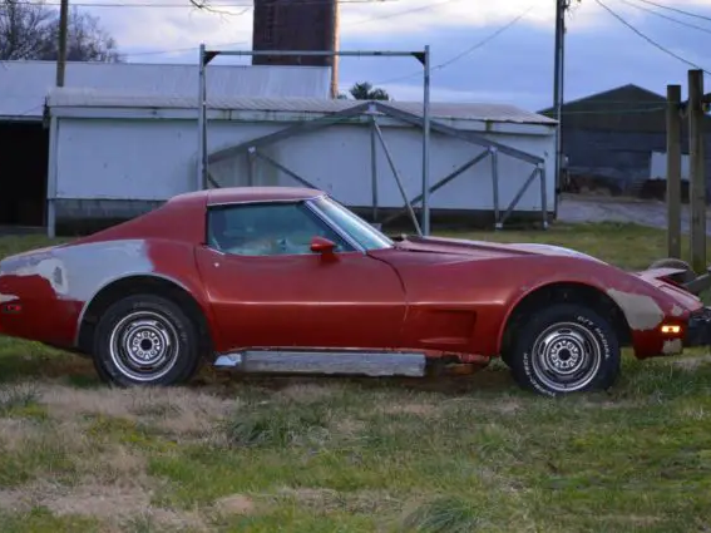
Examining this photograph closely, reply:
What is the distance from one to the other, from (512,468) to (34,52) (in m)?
56.0

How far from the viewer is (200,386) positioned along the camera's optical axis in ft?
26.0

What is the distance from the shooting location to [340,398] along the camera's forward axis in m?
7.41

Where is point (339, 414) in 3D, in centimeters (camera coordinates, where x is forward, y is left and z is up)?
(685, 9, -85)

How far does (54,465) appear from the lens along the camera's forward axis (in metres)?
5.56

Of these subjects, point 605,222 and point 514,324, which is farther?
point 605,222

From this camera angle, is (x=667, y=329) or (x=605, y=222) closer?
(x=667, y=329)

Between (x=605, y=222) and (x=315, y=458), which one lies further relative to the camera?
(x=605, y=222)

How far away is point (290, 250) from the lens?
7828mm

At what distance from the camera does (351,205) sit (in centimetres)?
2577

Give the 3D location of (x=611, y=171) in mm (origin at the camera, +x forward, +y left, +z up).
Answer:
(45423, -9714, 3620)

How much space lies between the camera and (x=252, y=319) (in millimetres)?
7610

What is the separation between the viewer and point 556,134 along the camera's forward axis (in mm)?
27005

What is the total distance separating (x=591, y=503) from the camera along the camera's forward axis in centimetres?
501

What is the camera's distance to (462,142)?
26.1 metres

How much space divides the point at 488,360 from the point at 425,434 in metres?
1.47

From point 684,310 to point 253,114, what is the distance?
1822cm

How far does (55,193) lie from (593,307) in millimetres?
18814

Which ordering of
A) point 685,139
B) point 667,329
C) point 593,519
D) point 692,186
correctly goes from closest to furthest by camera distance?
point 593,519 → point 667,329 → point 692,186 → point 685,139

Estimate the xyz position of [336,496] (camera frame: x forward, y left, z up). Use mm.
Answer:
(5132, 81, -987)

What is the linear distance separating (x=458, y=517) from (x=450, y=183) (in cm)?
2187

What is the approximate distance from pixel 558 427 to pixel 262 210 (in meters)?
2.57

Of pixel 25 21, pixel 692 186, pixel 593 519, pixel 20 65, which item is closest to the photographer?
pixel 593 519
